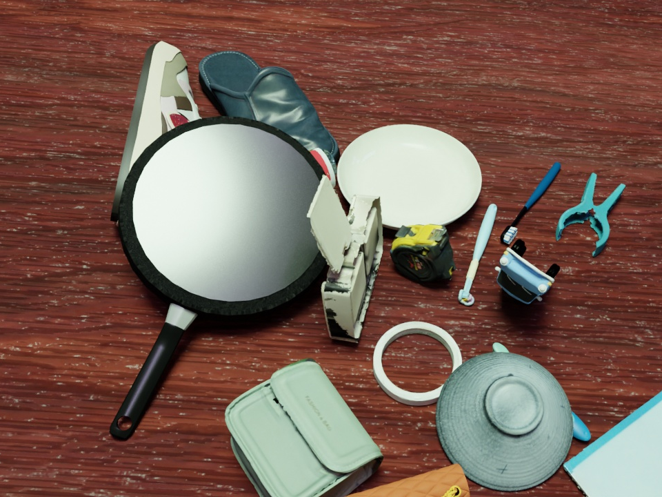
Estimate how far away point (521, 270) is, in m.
0.650
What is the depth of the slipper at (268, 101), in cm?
84.8
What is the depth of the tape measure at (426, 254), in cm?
71.8
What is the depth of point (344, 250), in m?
0.629
